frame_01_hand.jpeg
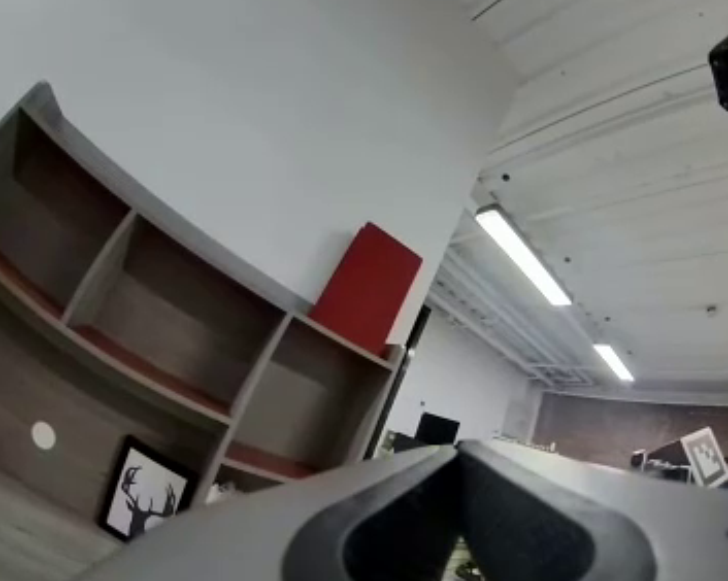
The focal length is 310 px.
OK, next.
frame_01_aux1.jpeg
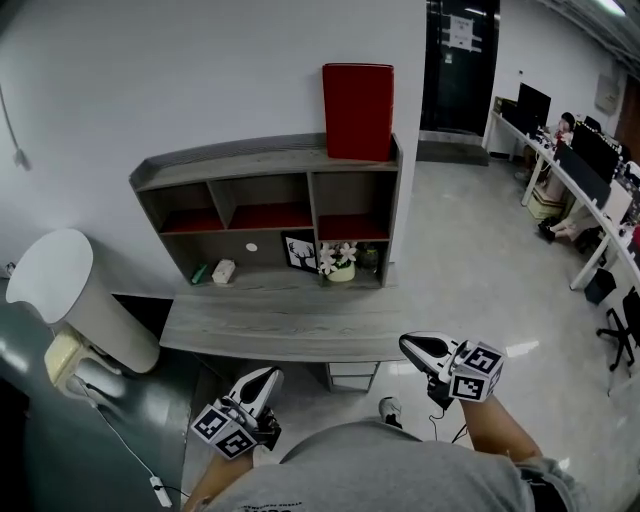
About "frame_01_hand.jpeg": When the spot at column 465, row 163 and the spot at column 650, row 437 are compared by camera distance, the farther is the spot at column 650, row 437.
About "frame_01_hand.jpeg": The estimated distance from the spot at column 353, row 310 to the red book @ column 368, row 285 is 6.4 centimetres.
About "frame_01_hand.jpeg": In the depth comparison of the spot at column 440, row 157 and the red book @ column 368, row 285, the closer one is the red book @ column 368, row 285.
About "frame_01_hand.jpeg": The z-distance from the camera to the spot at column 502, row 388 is 489.4 centimetres.
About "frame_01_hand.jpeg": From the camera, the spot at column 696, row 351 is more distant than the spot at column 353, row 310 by 161.4 centimetres.
